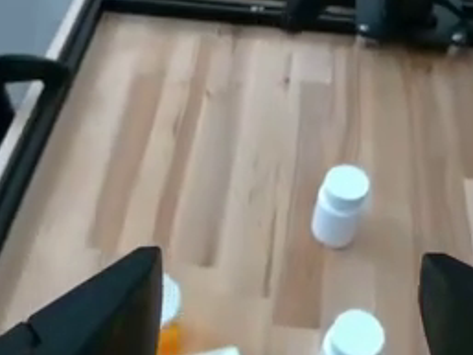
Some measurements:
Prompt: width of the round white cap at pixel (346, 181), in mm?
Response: 37 mm

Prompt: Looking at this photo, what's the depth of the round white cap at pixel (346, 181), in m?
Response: 0.481 m

